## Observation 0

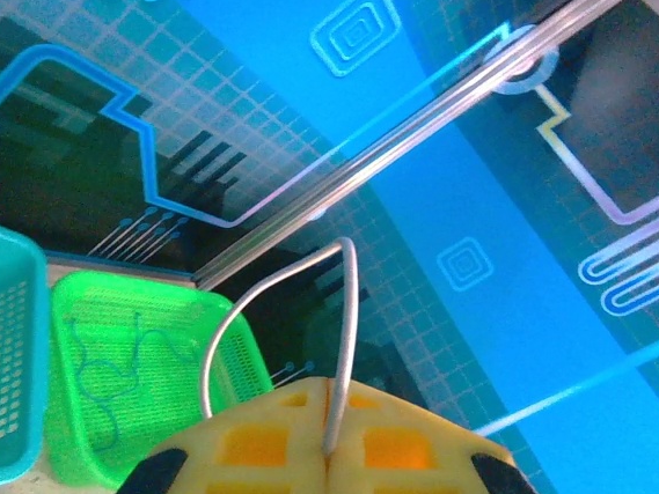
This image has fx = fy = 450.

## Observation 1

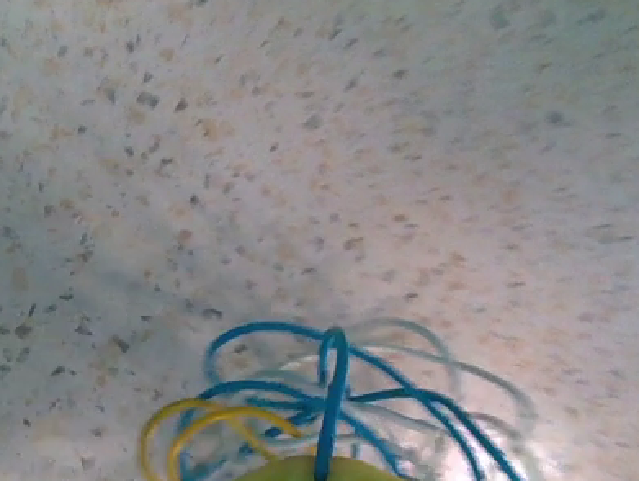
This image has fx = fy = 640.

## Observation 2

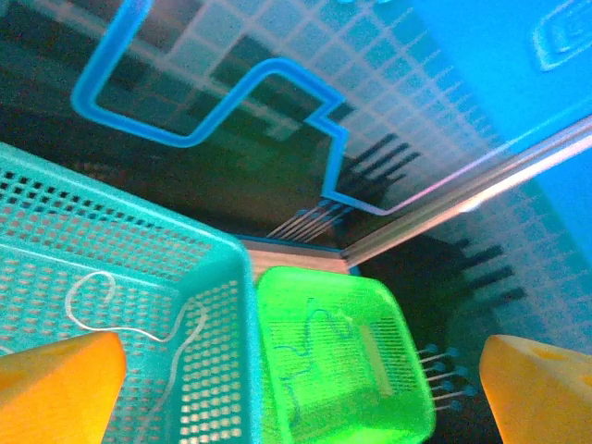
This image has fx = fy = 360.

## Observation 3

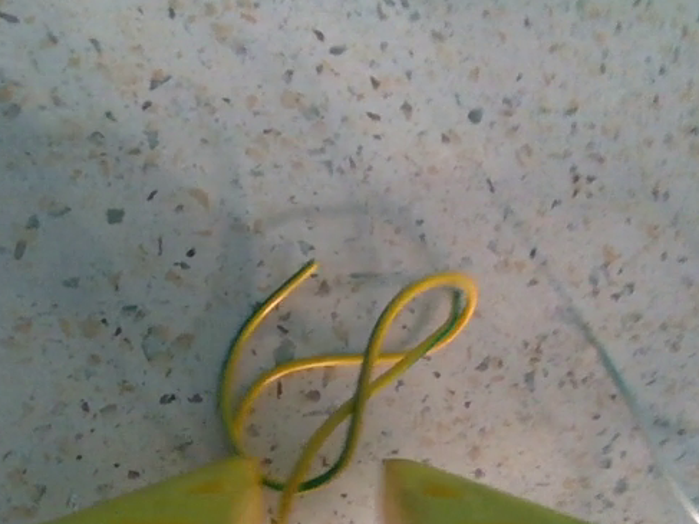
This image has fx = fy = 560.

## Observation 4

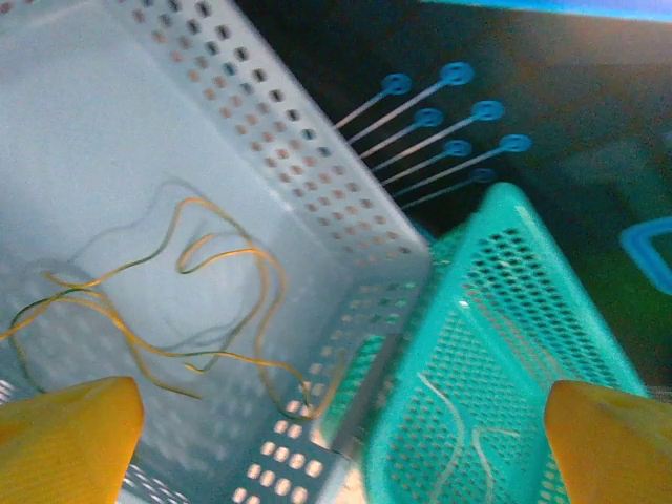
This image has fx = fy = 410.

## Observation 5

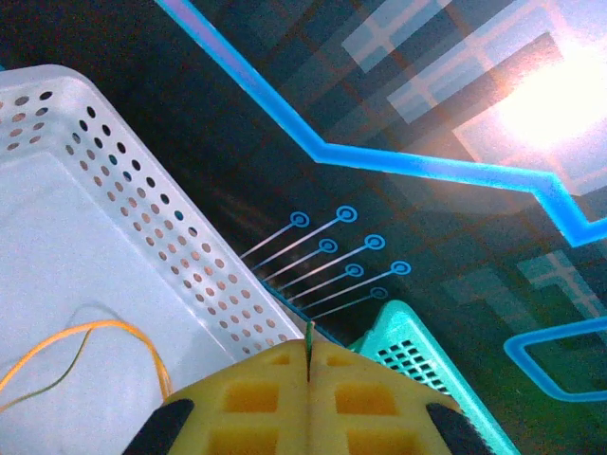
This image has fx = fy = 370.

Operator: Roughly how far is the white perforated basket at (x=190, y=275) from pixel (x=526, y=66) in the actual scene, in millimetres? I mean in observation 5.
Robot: 260 millimetres.
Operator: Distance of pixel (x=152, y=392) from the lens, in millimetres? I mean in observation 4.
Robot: 237 millimetres.
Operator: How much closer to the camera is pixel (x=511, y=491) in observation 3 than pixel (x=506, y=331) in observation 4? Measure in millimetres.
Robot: 311 millimetres.
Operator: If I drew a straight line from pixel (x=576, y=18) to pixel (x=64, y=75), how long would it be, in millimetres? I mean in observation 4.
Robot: 292 millimetres.
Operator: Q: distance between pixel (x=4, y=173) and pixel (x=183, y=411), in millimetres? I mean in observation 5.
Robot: 277 millimetres.
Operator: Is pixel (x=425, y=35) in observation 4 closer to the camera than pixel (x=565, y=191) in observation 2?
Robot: Yep.
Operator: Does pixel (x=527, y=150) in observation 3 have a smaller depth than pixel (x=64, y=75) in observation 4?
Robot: Yep.
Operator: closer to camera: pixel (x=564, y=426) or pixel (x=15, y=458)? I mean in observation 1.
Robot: Pixel (x=15, y=458).
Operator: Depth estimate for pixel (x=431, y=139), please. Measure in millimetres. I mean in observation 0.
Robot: 826 millimetres.
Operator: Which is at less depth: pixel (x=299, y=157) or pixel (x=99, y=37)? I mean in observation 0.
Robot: Pixel (x=99, y=37).
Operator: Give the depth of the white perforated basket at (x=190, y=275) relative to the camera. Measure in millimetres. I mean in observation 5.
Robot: 287 millimetres.
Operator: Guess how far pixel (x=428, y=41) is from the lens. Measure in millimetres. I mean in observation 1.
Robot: 170 millimetres.
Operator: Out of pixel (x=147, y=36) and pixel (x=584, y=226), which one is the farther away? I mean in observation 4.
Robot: Pixel (x=584, y=226).
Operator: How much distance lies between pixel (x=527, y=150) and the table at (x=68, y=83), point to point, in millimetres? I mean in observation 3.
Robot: 91 millimetres.
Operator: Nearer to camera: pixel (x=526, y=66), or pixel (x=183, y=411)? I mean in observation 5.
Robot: Pixel (x=183, y=411).
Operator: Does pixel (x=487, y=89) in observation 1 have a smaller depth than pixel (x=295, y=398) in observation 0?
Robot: Nope.
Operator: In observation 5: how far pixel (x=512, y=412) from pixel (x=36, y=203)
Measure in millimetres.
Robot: 533 millimetres.
